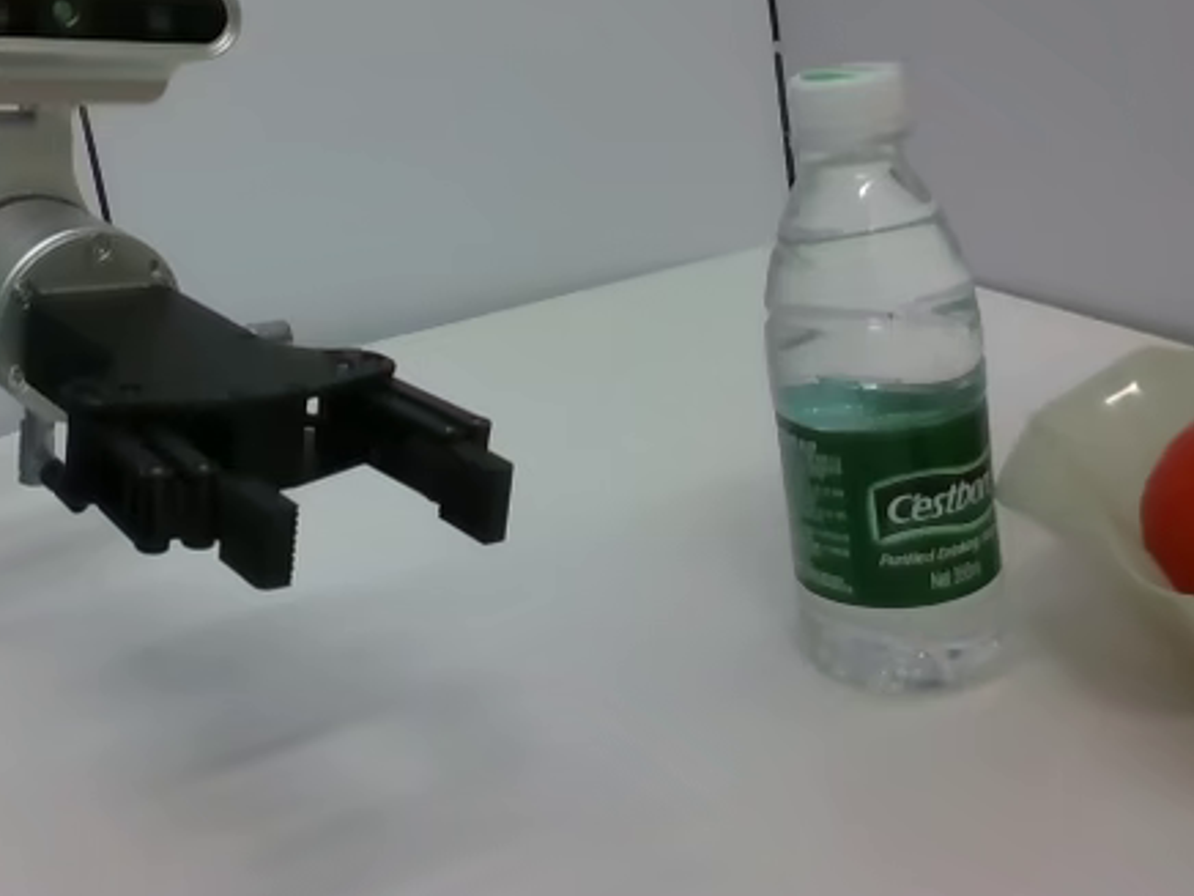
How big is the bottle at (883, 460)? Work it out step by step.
True size ≈ 17.8 cm
Endpoints: (853, 67), (902, 690)
Size in pixels = √((902 − 853)² + (690 − 67)²) = 625 px
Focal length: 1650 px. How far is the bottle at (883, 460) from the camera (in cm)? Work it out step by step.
Distance from the camera = focal length × true size / size in pixels = 1650 × 17.8 / 625 = 47.0 cm
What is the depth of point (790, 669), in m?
0.505
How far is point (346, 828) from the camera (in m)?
0.460
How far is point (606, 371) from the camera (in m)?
0.824
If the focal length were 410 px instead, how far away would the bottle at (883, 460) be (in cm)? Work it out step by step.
Distance from the camera = focal length × true size / size in pixels = 410 × 17.8 / 625 = 11.7 cm
